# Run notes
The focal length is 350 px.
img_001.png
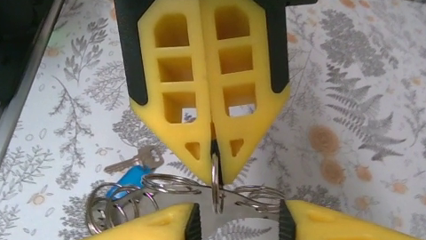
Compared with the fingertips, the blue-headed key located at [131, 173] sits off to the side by 4 in to the left.
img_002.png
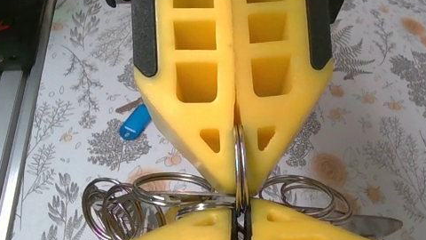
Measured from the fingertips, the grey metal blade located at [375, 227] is 12 in away.
